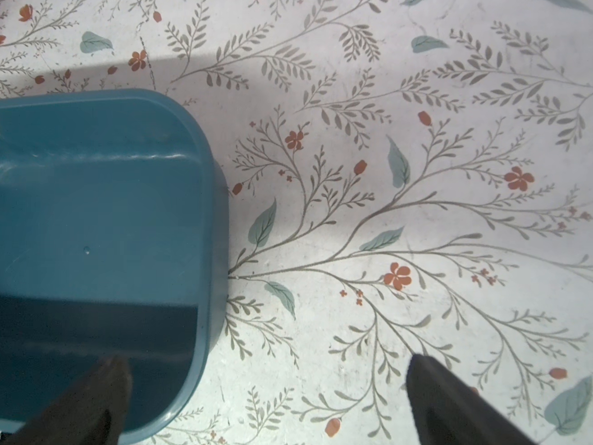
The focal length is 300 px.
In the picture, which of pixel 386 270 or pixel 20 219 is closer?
pixel 386 270

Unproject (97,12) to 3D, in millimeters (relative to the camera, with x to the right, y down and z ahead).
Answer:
(-171, -167, 232)

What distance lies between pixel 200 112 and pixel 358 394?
0.208 m

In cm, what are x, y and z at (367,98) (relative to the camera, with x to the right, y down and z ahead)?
(4.7, -8.0, 20.8)

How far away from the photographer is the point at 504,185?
19.7 centimetres

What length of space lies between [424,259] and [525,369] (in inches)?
2.98

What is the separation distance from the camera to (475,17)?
0.674ft

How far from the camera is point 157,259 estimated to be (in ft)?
0.699

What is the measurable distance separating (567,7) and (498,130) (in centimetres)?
8.6

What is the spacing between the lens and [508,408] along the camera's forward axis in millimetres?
190

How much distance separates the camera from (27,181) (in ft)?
0.739

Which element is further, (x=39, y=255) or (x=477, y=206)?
(x=39, y=255)

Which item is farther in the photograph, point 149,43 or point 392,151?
point 149,43

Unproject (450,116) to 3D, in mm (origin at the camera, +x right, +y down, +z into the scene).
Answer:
(98, -64, 203)

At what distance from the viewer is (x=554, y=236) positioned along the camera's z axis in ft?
0.635

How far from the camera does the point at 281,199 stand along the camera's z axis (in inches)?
8.22

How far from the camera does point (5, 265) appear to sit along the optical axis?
0.730 ft

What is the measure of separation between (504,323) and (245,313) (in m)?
0.156

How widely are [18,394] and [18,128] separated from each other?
0.160m

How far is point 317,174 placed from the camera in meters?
0.208
